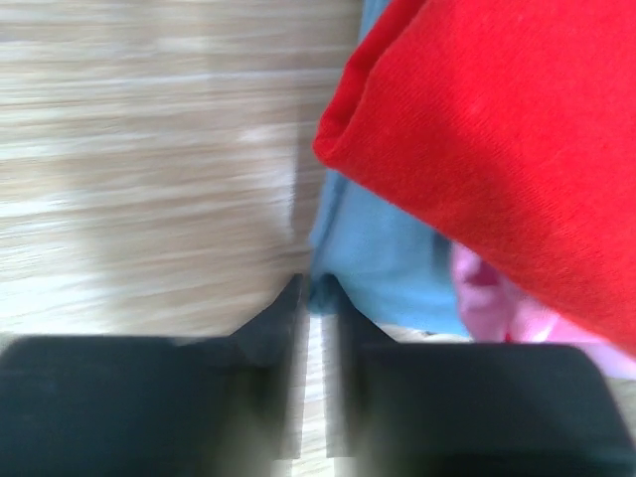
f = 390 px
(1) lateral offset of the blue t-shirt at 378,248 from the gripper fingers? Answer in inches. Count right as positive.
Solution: 1.0
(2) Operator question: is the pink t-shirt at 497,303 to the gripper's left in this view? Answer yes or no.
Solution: no
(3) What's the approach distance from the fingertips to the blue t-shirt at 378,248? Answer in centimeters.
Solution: 0.9
